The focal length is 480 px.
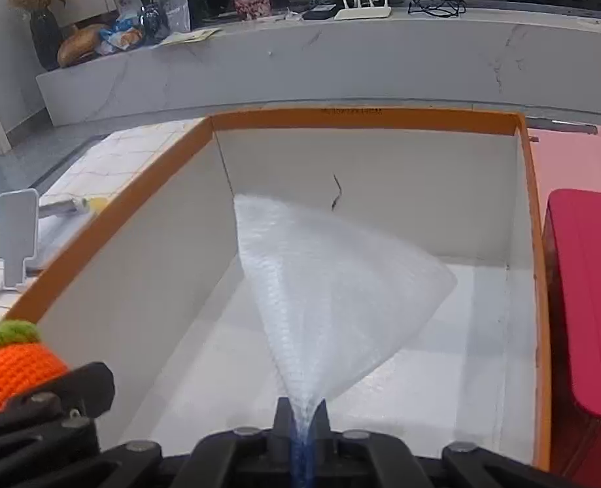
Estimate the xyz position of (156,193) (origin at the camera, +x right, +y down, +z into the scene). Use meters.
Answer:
(-0.085, -0.031, 0.282)

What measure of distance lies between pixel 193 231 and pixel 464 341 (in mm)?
187

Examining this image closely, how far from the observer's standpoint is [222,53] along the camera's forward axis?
1790mm

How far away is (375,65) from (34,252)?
1.483 metres

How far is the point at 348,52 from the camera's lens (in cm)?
164.0

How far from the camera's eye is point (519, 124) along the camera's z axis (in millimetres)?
261

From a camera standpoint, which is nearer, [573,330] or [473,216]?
[573,330]

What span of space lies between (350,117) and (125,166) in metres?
0.360

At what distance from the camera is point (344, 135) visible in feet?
1.025

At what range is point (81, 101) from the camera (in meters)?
2.138

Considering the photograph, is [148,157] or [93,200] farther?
[148,157]

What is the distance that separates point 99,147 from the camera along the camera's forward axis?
0.650 metres

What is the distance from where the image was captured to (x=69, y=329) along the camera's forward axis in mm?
220

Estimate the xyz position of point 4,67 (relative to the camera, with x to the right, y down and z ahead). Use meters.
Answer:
(-1.528, -0.956, 2.097)

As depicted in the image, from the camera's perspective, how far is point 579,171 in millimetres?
410

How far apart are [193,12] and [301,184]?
6.470ft

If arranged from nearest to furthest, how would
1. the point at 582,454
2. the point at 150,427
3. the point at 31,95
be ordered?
the point at 582,454 < the point at 150,427 < the point at 31,95

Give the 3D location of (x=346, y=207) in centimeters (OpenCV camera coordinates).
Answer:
(3.2, -2.5, 34.1)

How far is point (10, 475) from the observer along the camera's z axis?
0.261 ft

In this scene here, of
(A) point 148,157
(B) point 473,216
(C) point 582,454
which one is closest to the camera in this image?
(C) point 582,454

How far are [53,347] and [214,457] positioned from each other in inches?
6.56

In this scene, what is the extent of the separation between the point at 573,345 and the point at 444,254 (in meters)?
0.213
